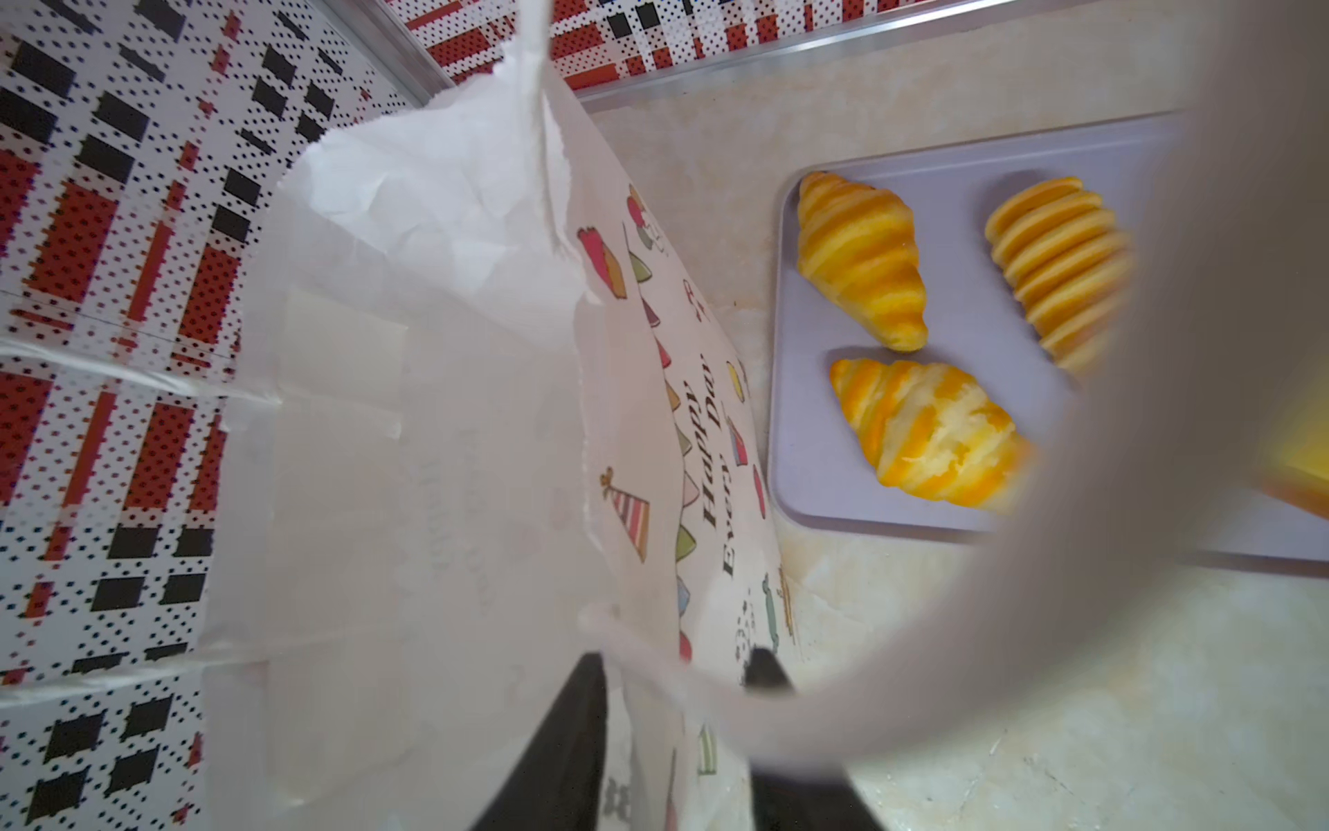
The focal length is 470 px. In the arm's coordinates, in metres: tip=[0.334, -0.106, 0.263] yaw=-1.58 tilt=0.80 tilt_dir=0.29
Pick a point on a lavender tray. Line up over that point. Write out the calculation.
Lavender tray: pixel (799, 461)
Where the gripper would land: (671, 674)
Offset right in the image ≈ 0.022 m
Offset up in the image ≈ 0.083 m
Image right, in the arm's axes = (cos(yaw), sin(yaw)) = (cos(-1.58), sin(-1.58)) = (-0.009, -1.000)
Image up, in the arm's axes = (-sin(yaw), cos(yaw)) = (1.000, -0.009)
Move = offset right * image right + offset up * image up = 0.022 * (-0.009, -1.000) + 0.083 * (1.000, -0.009) = (0.083, -0.023) m
New position = tip + move = (0.334, -0.106) + (0.083, -0.023) = (0.417, -0.129) m
Distance to move = sqrt(0.083^2 + (-0.023)^2) = 0.086 m
Already lined up (within 0.02 m)? 0.086 >= 0.02, so no
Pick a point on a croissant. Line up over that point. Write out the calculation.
Croissant: pixel (864, 260)
Where the gripper would land: (671, 674)
Offset right in the image ≈ 0.076 m
Offset up in the image ≈ 0.203 m
Image right, in the arm's axes = (cos(yaw), sin(yaw)) = (cos(-1.58), sin(-1.58)) = (-0.009, -1.000)
Image up, in the arm's axes = (-sin(yaw), cos(yaw)) = (1.000, -0.009)
Move = offset right * image right + offset up * image up = 0.076 * (-0.009, -1.000) + 0.203 * (1.000, -0.009) = (0.202, -0.078) m
New position = tip + move = (0.334, -0.106) + (0.202, -0.078) = (0.536, -0.184) m
Distance to move = sqrt(0.202^2 + (-0.078)^2) = 0.217 m
Already lined up (within 0.02 m)? 0.217 >= 0.02, so no
